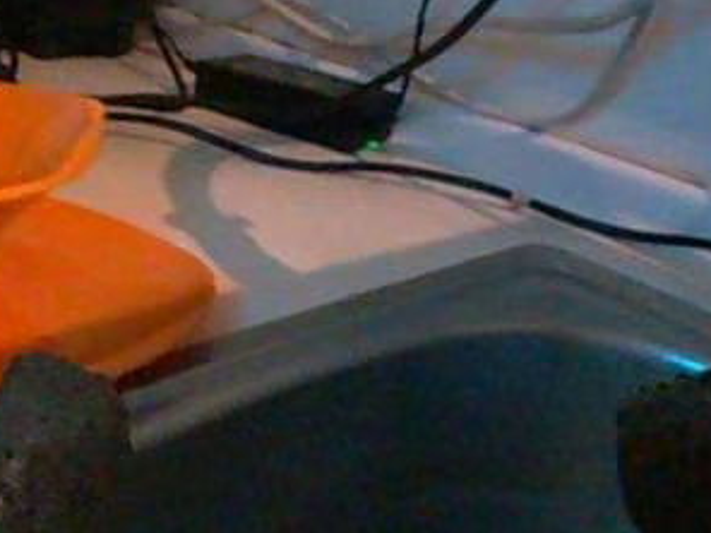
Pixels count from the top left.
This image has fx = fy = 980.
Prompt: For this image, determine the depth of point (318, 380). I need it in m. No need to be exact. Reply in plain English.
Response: Point (318, 380) lies at roughly 0.35 meters from the camera.

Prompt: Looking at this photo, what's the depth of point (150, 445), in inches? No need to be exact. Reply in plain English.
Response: The camera sees point (150, 445) at a depth of 12 inches.

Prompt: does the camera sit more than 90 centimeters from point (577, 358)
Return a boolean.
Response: false

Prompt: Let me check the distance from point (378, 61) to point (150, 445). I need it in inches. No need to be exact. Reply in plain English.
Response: Point (150, 445) lies at a distance from point (378, 61) of about 15 inches.

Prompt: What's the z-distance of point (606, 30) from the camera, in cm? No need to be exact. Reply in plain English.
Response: Looking through the camera, point (606, 30) is about 51 centimeters away.

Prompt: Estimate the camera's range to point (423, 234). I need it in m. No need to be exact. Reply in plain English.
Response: Along the camera's viewing axis, point (423, 234) is 0.49 meters out.

